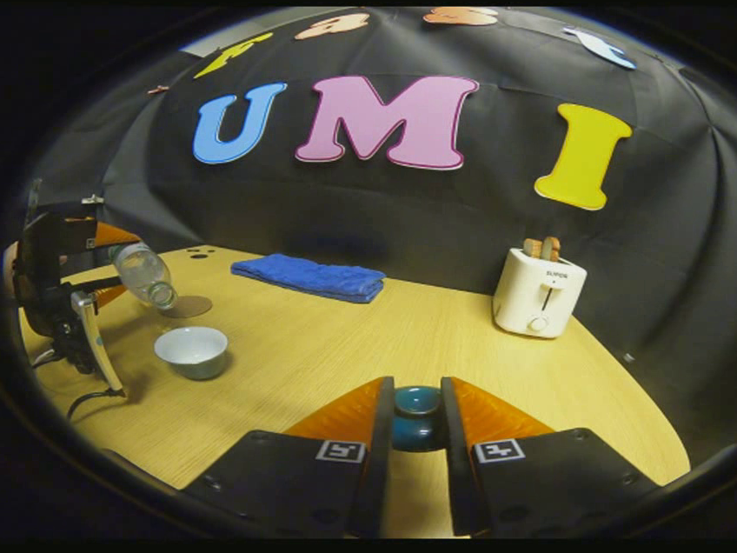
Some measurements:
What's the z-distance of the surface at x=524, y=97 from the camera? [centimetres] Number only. 41.1
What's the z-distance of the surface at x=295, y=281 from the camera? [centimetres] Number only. 57.6
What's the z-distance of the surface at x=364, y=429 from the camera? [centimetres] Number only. 9.1
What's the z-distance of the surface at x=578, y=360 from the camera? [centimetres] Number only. 32.7
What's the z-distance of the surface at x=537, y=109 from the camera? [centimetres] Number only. 41.1
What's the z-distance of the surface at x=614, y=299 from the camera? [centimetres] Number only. 48.1
